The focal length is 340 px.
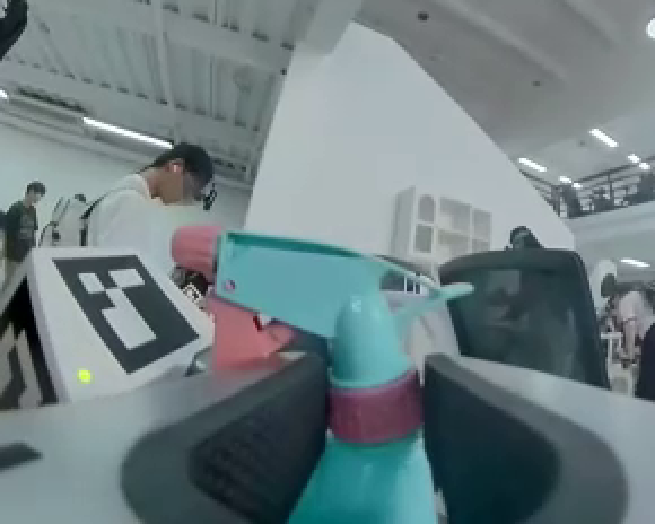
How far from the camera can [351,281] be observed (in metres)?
0.117

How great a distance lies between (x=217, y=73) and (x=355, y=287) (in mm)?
3405

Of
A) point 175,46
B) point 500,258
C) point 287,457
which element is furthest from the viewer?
point 175,46

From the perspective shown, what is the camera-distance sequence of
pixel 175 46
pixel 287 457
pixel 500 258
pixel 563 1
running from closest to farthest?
pixel 287 457 → pixel 500 258 → pixel 175 46 → pixel 563 1

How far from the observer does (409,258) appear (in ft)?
9.352

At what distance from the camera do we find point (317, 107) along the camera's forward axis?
77.08 inches

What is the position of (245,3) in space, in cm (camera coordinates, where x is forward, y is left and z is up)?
(191.9, 62.7, 173.0)

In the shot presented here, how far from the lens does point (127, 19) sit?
202.4cm

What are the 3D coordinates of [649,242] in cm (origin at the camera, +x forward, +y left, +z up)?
(380.7, -471.5, 5.5)

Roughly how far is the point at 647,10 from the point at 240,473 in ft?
19.260

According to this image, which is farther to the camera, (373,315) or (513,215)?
(513,215)

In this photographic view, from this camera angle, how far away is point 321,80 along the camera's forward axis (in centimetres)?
196.9

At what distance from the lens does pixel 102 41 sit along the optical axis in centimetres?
255.4

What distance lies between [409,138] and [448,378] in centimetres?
328.9

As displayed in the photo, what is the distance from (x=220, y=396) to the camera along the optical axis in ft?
0.276

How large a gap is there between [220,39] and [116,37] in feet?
3.946

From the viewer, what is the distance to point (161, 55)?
8.227ft

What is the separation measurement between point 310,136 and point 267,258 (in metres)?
1.971

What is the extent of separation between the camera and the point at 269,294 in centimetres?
12.2

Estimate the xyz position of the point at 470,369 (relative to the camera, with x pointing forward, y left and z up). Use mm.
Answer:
(97, -42, -33)

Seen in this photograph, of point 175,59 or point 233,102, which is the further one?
point 233,102

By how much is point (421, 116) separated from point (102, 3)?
301.7cm
